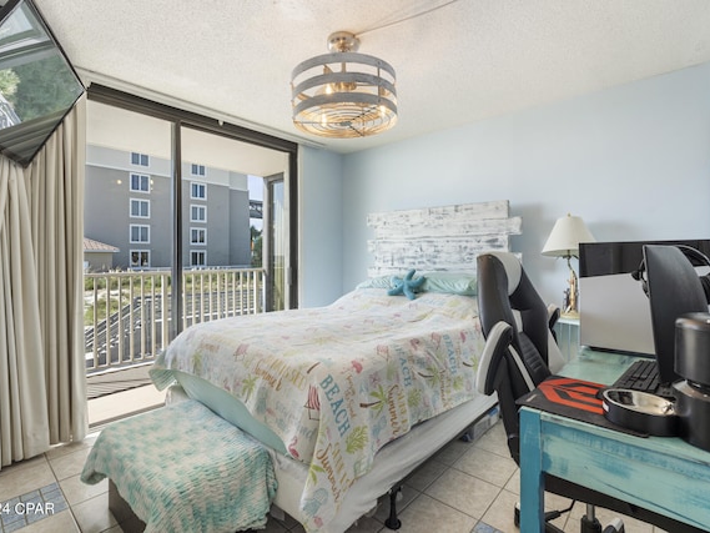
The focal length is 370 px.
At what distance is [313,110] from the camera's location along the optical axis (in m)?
1.87

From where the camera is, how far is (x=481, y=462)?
2.16 meters

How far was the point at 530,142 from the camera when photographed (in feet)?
10.2

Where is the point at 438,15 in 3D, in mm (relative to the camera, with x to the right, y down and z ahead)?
(439, -1315, 1919)

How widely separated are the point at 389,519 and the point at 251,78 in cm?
280

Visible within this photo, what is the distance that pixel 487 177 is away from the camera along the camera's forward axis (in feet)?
11.1

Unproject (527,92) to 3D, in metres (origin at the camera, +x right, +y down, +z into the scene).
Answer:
(1.34, -1.35, 2.83)

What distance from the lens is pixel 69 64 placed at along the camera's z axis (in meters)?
1.80

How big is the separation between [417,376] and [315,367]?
57 cm

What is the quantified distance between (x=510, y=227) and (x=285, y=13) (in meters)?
2.26

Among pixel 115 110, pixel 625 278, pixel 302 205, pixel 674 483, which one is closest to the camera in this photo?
pixel 674 483

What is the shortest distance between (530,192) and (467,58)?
1322 millimetres

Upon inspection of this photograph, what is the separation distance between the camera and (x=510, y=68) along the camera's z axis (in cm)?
245

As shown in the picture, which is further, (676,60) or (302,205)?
(302,205)

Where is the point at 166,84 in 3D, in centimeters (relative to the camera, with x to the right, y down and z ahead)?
(-138, -134, 273)

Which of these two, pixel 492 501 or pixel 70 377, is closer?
pixel 492 501

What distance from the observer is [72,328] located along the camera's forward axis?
2.49 meters

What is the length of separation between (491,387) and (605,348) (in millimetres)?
664

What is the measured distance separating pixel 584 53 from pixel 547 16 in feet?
1.80

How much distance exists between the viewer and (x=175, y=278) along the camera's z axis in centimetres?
321

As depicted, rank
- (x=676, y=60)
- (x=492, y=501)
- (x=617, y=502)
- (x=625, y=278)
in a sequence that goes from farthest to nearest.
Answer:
(x=676, y=60) > (x=492, y=501) > (x=625, y=278) > (x=617, y=502)

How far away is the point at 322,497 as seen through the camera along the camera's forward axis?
1353mm

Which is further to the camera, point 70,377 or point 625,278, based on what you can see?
point 70,377
